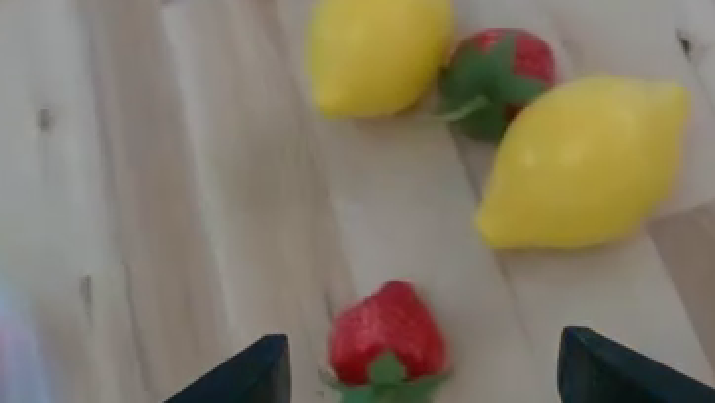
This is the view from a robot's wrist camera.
Input: Do you think the point at <708, 103> or the point at <386, 396> is closer to the camera?
Output: The point at <386, 396>
Input: At what distance from the camera does the point at <644, 241> appear?
Output: 18.3 centimeters
Input: What is the distance between the camera and the point at <680, 216>?
Output: 18.3 centimeters
Input: What's the z-distance of the point at <565, 301> from the camera?
Output: 18.3 centimeters
